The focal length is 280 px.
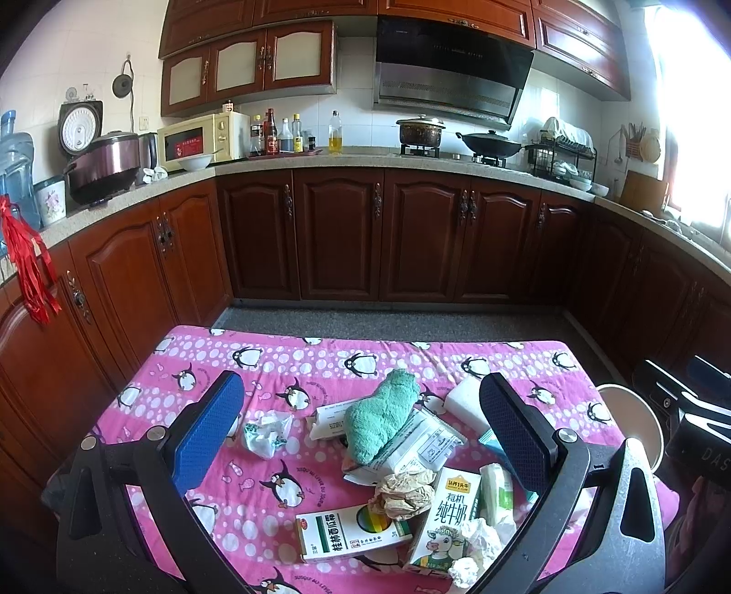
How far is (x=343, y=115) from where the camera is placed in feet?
4.709

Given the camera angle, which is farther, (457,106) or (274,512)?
(457,106)

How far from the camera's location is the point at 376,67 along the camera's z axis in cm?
116.7

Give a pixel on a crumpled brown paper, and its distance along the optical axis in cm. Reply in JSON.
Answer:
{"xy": [405, 494], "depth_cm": 19.9}

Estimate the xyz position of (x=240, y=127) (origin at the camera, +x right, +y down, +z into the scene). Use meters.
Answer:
(-0.674, -0.950, 1.241)

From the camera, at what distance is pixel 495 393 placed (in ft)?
0.299

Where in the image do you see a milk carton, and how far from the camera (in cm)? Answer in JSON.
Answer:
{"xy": [450, 517], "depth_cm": 19.5}

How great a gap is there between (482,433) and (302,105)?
180.5 centimetres

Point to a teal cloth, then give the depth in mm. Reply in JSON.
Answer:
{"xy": [382, 414], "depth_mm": 294}

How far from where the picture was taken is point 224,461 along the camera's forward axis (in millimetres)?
273

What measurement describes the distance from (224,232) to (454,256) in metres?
1.142

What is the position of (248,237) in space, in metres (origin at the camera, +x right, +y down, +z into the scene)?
(-0.555, -0.302, 1.276)

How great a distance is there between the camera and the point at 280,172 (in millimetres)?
1121

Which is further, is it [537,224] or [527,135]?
[527,135]

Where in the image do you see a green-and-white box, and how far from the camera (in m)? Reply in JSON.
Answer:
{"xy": [347, 533], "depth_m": 0.193}

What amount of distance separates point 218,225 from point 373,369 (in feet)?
3.798

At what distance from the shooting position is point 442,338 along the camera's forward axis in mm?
1328

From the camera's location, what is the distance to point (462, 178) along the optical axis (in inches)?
44.22

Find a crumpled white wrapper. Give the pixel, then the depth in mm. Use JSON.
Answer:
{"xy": [267, 432], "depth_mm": 290}

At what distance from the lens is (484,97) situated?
49.47 inches

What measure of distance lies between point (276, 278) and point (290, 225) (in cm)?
29.8

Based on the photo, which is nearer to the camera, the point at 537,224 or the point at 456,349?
the point at 456,349

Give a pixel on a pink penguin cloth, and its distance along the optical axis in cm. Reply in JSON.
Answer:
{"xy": [320, 361], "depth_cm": 44.0}
